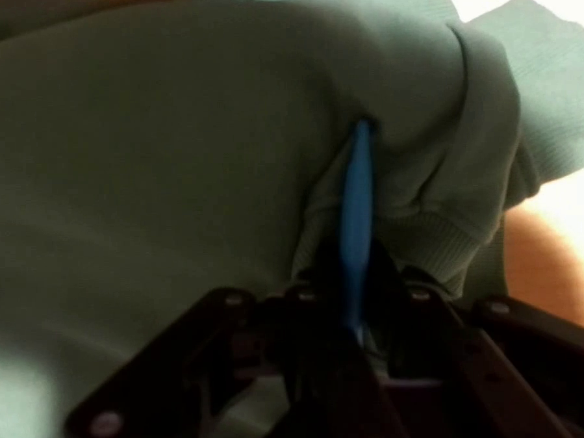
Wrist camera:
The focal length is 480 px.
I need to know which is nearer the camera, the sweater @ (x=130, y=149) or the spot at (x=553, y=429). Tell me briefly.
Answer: Closer: the spot at (x=553, y=429)
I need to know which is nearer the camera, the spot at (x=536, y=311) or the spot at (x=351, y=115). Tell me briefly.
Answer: Closer: the spot at (x=536, y=311)
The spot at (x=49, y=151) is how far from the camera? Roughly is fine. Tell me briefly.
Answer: Looks like 15 centimeters.
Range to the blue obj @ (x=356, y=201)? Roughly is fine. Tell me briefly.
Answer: 15 centimeters or so.
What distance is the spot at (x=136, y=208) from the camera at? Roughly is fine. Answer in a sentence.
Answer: I'd say 16 centimeters.
